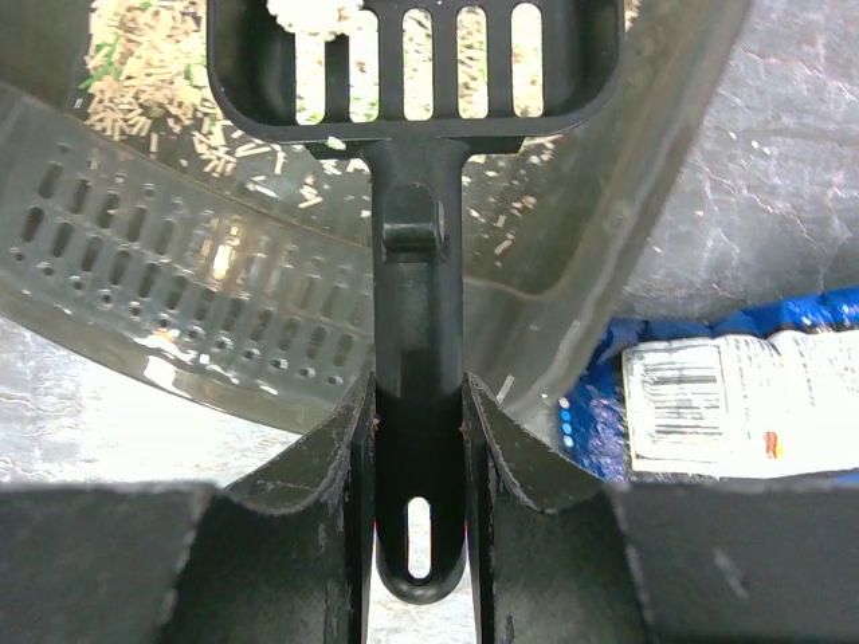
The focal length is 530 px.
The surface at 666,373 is 1.8 inches above the floor.
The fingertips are 4.4 inches off the floor.
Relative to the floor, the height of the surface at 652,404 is 1.8 inches.
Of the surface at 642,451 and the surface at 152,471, the surface at 642,451 is higher.
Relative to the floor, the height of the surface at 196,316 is 2.8 inches.
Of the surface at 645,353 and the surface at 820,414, the surface at 820,414 is higher.
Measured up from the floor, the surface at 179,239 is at 2.7 inches.
